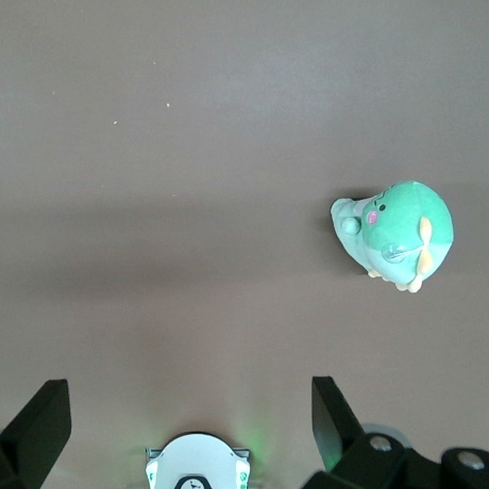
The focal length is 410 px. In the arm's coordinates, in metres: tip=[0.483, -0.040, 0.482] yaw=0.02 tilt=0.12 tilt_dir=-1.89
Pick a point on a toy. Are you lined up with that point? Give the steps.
Toy: pixel (397, 233)
Where the gripper would land: (220, 203)
Gap right in the image ≈ 0.206 m
Gap up in the image ≈ -0.010 m
Image right, in the arm's axes = (cos(yaw), sin(yaw)) = (cos(0.02), sin(0.02)) = (1.000, 0.020)
Image up, in the arm's axes = (-sin(yaw), cos(yaw)) = (-0.020, 1.000)
Move = gap right · image right + gap up · image up = 0.206 · (1.000, 0.020) + (-0.010) · (-0.020, 1.000) = (0.206, -0.006) m
Goal = tip + move = (0.483, -0.040) + (0.206, -0.006) = (0.689, -0.046) m
Distance to move = √(0.206² + (-0.006)²) = 0.206 m
Lined up (within 0.02 m)? 0.206 ≥ 0.02, so no
